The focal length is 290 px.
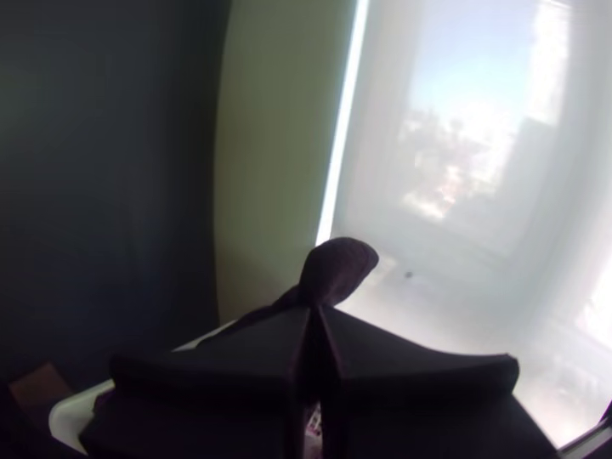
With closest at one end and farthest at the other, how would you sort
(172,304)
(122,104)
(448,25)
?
(448,25) → (122,104) → (172,304)

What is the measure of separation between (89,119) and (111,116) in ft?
0.253

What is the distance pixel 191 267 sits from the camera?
1.195m

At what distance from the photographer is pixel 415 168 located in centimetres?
55.5

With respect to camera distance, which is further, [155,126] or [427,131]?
[155,126]

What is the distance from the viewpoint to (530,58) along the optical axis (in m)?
0.332

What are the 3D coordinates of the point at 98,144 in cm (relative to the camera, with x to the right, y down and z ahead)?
(-65.8, -27.0, 72.9)

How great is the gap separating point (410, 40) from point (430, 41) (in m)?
0.046

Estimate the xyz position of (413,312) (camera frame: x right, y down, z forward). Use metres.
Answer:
(0.249, 0.192, 0.630)

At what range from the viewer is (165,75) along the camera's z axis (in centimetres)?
80.2

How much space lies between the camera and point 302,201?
803mm

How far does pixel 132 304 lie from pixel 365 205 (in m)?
0.981

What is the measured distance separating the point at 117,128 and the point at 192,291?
2.550 ft

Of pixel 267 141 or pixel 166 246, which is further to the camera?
pixel 166 246

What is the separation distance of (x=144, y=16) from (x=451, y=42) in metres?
0.883

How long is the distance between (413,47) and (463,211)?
0.347 metres

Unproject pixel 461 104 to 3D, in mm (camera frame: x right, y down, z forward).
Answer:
(287, -233, 454)

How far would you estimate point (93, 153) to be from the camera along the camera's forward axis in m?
0.727

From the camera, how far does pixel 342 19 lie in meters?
0.568

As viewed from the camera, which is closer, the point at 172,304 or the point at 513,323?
the point at 513,323

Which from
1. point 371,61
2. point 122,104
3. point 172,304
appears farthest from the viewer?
point 172,304

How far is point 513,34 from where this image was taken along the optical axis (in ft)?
1.107

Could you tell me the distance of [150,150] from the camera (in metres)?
0.877
